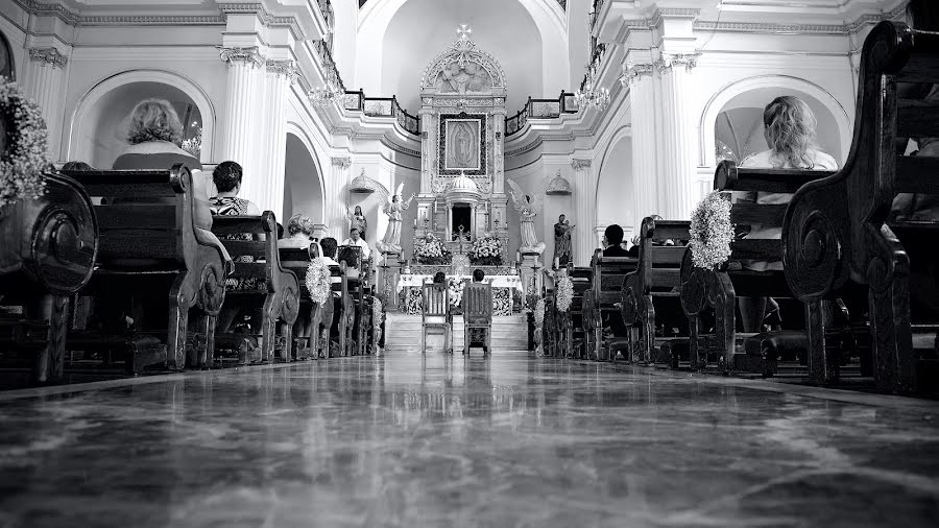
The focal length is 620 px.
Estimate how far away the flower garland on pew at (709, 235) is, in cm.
276.0
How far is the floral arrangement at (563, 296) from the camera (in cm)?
610.5
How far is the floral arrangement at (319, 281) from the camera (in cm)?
468.4
